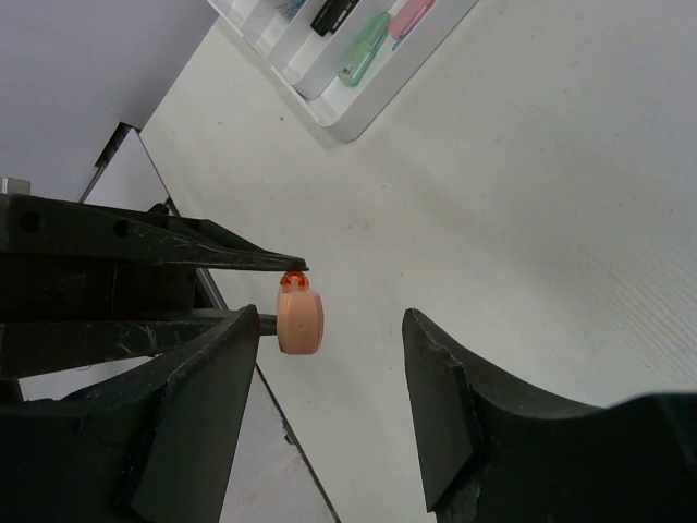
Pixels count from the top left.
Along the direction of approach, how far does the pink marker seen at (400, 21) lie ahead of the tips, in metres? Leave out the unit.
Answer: 0.400
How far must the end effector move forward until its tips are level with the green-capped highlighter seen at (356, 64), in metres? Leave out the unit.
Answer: 0.385
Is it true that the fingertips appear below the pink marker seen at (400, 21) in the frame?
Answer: yes
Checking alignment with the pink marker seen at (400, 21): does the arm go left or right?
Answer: right
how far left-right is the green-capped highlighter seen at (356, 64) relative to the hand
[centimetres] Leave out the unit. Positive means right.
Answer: +1.2
